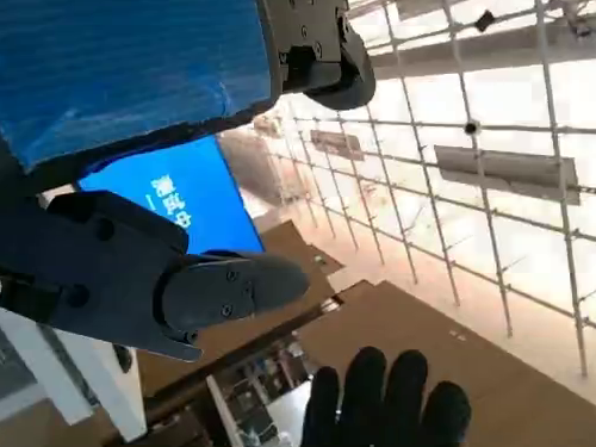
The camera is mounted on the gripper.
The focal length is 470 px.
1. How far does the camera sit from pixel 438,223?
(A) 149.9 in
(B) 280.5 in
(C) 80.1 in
A
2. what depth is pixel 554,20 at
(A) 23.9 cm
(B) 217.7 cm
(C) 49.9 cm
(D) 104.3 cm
B
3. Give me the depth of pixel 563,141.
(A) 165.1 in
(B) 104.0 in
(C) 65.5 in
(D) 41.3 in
B
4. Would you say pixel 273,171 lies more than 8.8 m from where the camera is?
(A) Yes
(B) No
B
